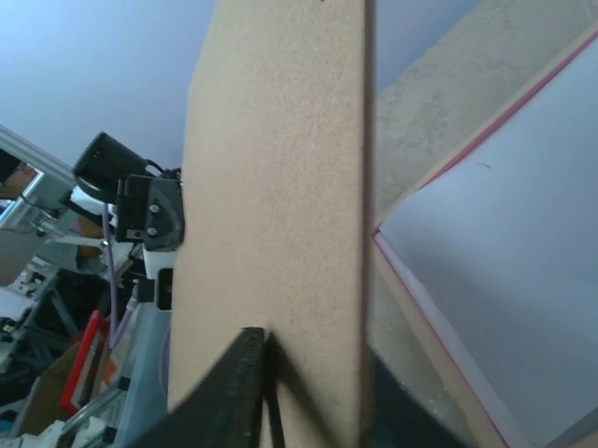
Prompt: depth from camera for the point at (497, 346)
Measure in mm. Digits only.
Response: 326

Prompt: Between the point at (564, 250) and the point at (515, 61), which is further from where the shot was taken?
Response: point at (515, 61)

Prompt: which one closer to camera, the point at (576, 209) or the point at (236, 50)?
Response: point at (236, 50)

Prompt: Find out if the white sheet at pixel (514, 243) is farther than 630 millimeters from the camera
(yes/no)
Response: No

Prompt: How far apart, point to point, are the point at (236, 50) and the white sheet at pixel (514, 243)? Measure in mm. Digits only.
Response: 328

